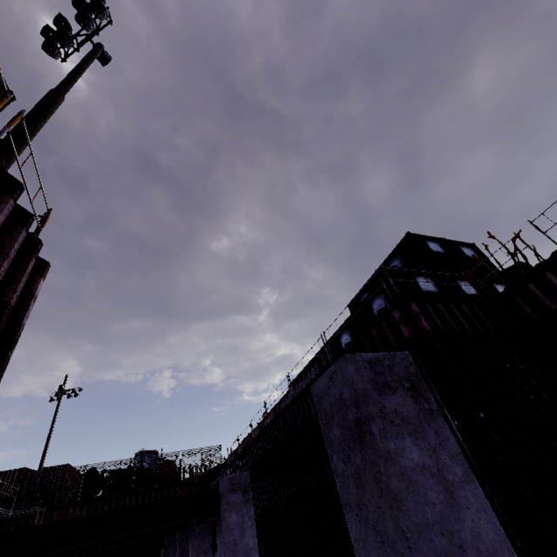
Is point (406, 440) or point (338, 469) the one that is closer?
point (406, 440)

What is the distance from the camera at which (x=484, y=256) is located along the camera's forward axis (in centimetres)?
1492

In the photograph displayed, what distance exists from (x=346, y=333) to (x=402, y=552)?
499 inches

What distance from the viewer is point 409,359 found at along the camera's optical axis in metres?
2.18

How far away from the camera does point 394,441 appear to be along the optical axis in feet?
5.52

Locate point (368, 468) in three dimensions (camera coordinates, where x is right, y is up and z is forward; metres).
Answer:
(0.54, -1.16, 1.70)

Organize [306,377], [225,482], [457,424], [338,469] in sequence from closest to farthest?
[338,469]
[225,482]
[457,424]
[306,377]

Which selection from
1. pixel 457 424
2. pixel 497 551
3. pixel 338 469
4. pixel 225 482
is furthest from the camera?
pixel 457 424

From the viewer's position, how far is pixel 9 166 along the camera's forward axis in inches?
210

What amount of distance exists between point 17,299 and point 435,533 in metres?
5.36

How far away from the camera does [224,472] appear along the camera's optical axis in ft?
80.3

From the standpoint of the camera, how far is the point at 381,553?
5.11 ft

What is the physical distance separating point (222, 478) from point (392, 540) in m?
4.92

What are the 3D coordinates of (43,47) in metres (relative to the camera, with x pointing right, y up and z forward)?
(-8.53, 8.37, 10.19)

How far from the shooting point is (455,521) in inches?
58.9

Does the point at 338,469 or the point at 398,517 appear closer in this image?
the point at 398,517

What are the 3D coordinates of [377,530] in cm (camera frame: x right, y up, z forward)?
(57, -144, 159)

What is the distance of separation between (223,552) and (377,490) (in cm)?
486

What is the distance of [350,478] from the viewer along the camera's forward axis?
184 centimetres

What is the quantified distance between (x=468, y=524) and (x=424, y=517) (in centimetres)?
28

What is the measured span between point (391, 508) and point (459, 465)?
0.55 metres

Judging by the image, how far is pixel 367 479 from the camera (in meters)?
1.70
